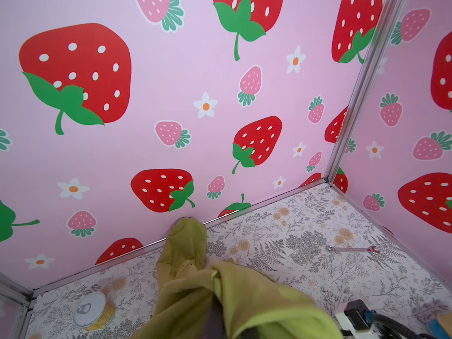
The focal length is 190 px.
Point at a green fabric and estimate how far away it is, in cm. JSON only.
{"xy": [263, 304], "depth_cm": 7.2}
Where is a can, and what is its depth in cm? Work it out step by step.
Position in the image: (94, 312)
Edge pixels: (80, 300), (105, 325)
Size in the image = √((105 - 80)² + (325 - 300)²) = 35 px
Physical size ≈ 9.1 cm
Distance from the camera = focal length · physical size / size in the image = 190 · 9.1 / 35 = 49.4 cm
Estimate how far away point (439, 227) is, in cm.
56.7
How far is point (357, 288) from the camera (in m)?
0.548
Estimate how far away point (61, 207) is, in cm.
49.4
